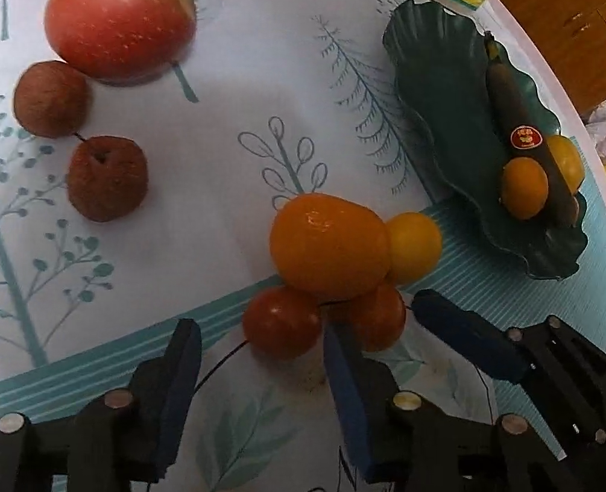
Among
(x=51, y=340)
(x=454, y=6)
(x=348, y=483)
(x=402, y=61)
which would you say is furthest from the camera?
(x=454, y=6)

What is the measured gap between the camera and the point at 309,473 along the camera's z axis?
0.132 meters

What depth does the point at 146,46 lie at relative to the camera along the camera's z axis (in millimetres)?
116

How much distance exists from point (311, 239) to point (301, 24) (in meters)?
0.164

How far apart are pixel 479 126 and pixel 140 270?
0.249 m

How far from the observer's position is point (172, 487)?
4.26 inches

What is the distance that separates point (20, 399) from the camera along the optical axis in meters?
0.093

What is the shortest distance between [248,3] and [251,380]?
211mm

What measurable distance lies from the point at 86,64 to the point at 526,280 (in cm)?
28.8

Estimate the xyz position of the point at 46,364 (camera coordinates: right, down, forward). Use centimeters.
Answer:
(-8.8, 4.3, 10.2)

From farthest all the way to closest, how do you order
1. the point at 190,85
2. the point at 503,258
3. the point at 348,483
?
the point at 503,258 > the point at 190,85 > the point at 348,483

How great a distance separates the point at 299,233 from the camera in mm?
122

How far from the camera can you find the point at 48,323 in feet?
0.348

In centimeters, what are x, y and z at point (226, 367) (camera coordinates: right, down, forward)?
(-2.8, 4.5, 13.1)

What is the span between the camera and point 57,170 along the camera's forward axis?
4.76 inches

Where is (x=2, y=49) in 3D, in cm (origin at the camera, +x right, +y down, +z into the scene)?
(-14.5, -9.9, 11.9)

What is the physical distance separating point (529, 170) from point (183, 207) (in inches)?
8.16

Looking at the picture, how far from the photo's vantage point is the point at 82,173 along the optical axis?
0.103 meters

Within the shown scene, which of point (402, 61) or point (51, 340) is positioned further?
point (402, 61)

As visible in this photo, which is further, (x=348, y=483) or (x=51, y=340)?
(x=348, y=483)

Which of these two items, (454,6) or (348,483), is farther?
(454,6)

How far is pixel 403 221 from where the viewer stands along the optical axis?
0.516 ft
